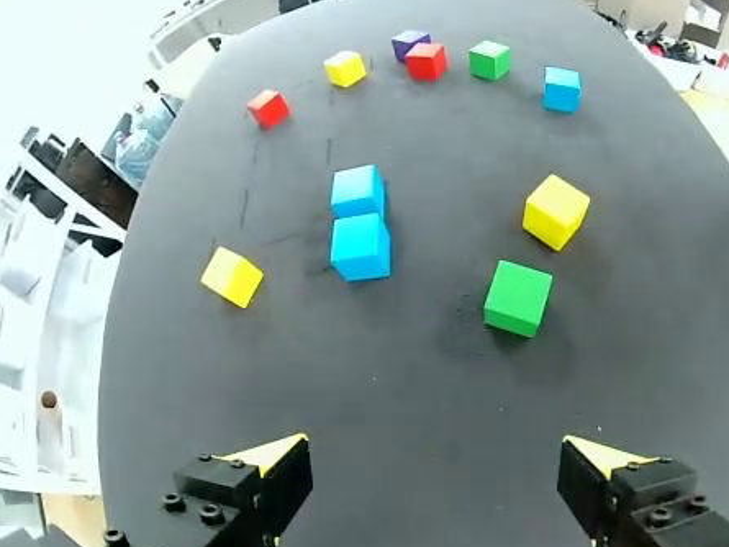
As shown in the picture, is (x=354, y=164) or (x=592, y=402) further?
(x=354, y=164)

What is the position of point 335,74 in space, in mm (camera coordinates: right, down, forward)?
(-42, -219, 337)

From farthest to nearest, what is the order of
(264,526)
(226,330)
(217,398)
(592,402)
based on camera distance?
(226,330) → (217,398) → (592,402) → (264,526)

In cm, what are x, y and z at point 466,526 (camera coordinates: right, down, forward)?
(4.9, 13.7, 14.4)

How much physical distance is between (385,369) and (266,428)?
0.092 metres

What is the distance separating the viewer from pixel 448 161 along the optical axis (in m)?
0.253

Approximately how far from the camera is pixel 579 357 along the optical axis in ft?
0.537

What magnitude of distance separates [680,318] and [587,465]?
161 mm

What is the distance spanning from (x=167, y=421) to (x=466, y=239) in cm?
27.4

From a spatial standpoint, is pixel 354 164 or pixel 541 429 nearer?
pixel 541 429

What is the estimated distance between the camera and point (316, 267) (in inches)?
9.69

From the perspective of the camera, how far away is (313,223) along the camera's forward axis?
26.6 centimetres

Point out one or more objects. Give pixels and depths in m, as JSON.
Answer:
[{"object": "green cube", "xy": [518, 297], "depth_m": 0.163}]

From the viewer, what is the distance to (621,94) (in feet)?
0.788

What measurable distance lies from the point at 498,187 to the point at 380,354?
5.62 inches

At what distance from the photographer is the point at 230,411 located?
0.221 metres

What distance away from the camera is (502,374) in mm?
176

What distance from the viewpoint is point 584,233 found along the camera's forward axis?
0.194 m
